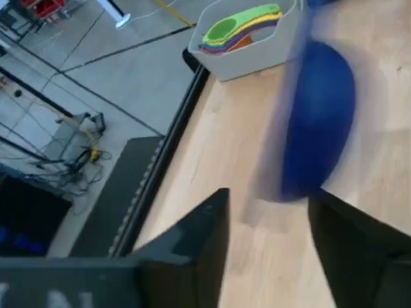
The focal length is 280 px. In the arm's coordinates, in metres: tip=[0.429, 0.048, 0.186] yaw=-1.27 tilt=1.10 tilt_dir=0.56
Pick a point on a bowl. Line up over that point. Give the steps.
Bowl: at (319, 112)
Going straight down, the gripper lands at: (356, 301)
Offset right in the image ~ 0.029 m (as if seen from straight overhead; perspective puts the point's pixel left of the landing spot)
Offset up in the image ~ 0.013 m
Image right, in the arm's axes = (cos(yaw), sin(yaw)) = (cos(-1.27), sin(-1.27)) = (0.296, -0.955)
Image up, in the arm's axes = (-sin(yaw), cos(yaw)) = (0.955, 0.296)
Move = offset right * image right + offset up * image up = 0.029 * (0.296, -0.955) + 0.013 * (0.955, 0.296) = (0.021, -0.024) m
Target = tip + move = (0.429, 0.048) + (0.021, -0.024) = (0.450, 0.024) m
Distance to move = sqrt(0.021**2 + (-0.024)**2) = 0.032 m
Lined up before the move (within 0.02 m)? 0.032 >= 0.02, so no
